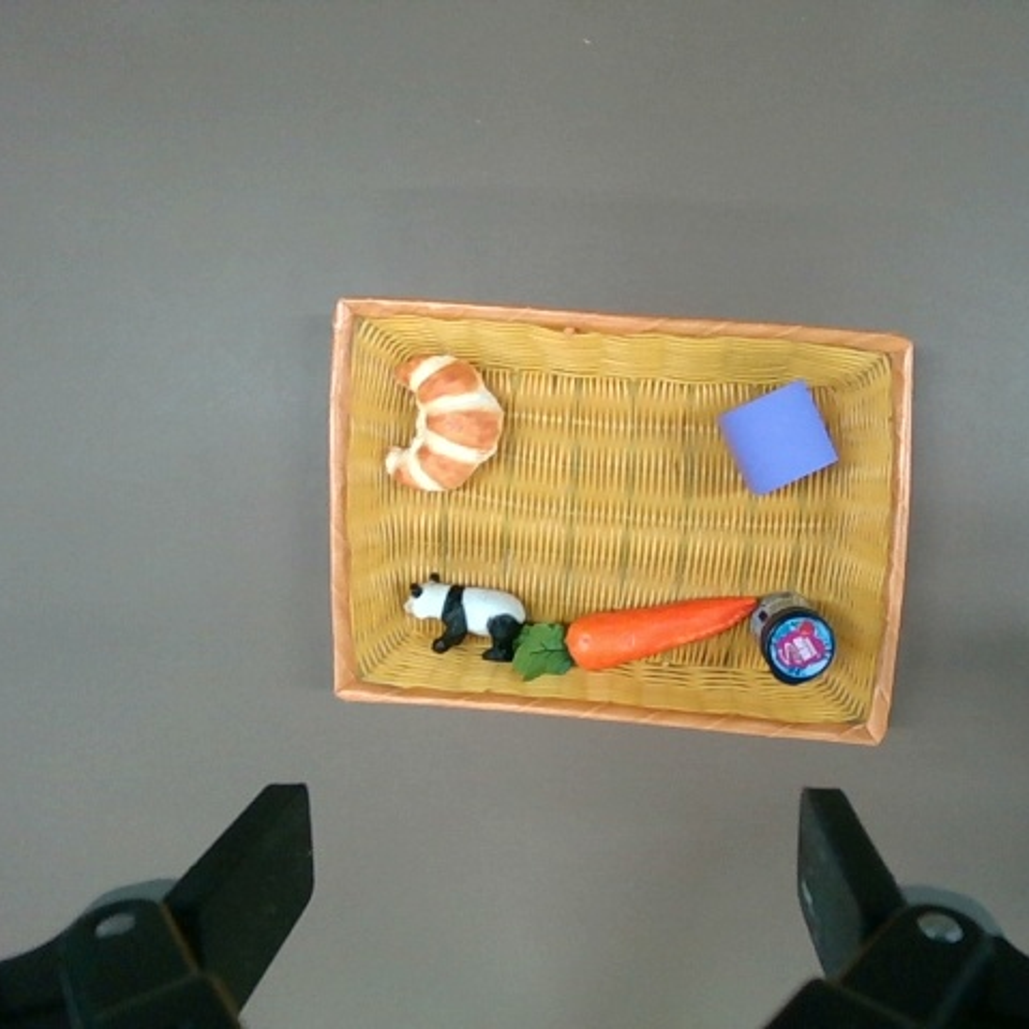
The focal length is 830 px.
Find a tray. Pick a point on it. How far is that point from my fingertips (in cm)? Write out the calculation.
Where the fingertips would meet: pixel (554, 837), depth ~ 16.4 cm
Tray: pixel (622, 708), depth ~ 59.1 cm
Ahead = object depth - fingertip depth = 59.1 - 16.4 = 42.7 cm
Right of the fingertips ~ 2.1 cm
Down from the fingertips ~ 6.9 cm
Distance = sqrt(ahead**2 + right**2 + down**2) = sqrt(42.7**2 + 2.1**2 + 6.9**2) = 43.3 cm
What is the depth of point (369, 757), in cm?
66.7
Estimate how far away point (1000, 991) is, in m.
0.10
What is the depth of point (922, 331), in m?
0.61
